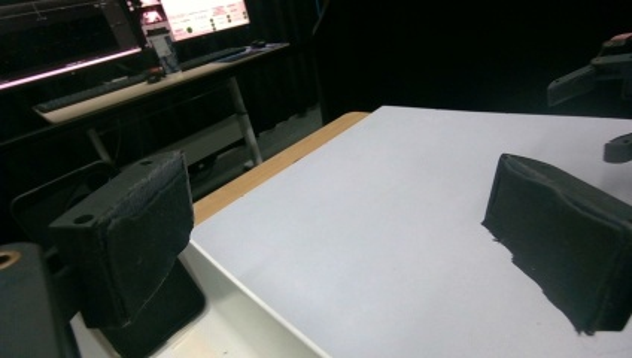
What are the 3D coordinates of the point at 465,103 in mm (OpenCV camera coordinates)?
(583, -294, 1254)

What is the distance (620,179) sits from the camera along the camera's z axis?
36.1 cm

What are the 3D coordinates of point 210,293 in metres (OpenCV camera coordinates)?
(-0.093, 0.100, 0.285)

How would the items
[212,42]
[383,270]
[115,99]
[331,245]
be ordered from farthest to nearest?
1. [212,42]
2. [115,99]
3. [331,245]
4. [383,270]

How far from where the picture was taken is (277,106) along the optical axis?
254.9cm

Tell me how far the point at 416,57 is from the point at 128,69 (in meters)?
1.236

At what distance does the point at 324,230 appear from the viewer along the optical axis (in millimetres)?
388

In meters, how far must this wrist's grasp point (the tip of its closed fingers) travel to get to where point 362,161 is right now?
0.416

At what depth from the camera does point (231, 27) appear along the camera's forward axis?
1.712m

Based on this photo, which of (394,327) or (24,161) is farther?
(24,161)

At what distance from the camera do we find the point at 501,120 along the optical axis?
21.63 inches

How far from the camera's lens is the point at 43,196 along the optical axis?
0.251m

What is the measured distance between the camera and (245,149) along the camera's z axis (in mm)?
2364

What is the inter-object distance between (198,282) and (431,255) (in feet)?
0.747

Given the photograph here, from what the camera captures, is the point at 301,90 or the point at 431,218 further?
the point at 301,90

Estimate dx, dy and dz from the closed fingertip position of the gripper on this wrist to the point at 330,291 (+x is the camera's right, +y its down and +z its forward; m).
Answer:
(0.004, 0.105, 0.196)

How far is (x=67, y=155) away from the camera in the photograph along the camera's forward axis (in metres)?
1.618

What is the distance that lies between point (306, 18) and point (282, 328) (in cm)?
269.1

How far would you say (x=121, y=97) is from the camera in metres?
1.092

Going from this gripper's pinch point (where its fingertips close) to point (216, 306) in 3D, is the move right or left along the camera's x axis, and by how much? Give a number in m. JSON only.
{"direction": "left", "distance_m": 0.100}

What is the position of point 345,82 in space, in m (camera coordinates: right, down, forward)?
(0.142, -0.469, 1.575)

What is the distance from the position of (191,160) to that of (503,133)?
1640 millimetres

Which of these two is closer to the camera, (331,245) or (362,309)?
(362,309)

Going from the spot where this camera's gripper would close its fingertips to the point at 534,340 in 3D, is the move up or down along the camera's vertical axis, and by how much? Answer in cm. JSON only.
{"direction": "down", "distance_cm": 11.5}

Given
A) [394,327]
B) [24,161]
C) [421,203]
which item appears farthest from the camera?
[24,161]

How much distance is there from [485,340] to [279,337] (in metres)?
0.158

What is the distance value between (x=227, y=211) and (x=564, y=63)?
1062 mm
